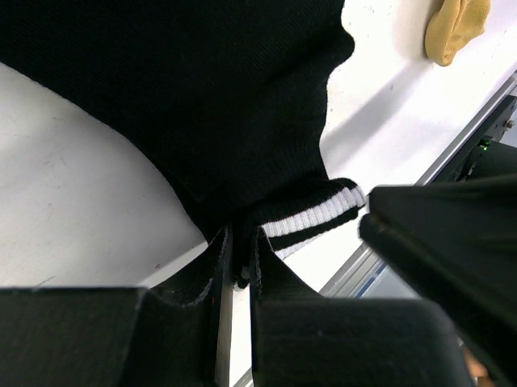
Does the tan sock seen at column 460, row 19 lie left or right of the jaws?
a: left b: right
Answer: b
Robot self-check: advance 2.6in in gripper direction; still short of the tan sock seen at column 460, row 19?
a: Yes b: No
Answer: a
